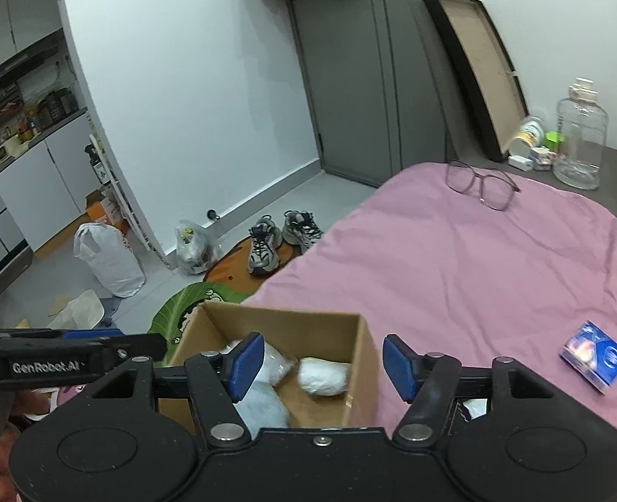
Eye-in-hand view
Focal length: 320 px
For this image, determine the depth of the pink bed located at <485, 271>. 34.7 centimeters
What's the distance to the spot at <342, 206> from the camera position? 140.8 centimeters
